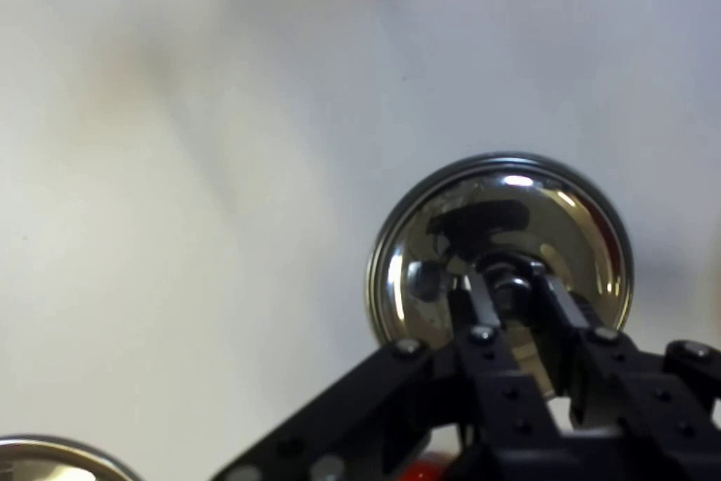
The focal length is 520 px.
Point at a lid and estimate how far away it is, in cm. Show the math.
Pixel: (504, 201)
Edge pixels: (370, 260), (625, 233)
Apparent span = √((625 - 370)² + (260 - 233)²) = 256 px
True span ≈ 8.6 cm
Distance = focal length × true span / apparent span = 520 × 8.6 / 256 = 17.5 cm
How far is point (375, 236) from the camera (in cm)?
17.6
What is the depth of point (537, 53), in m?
0.164
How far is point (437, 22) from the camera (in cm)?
16.2
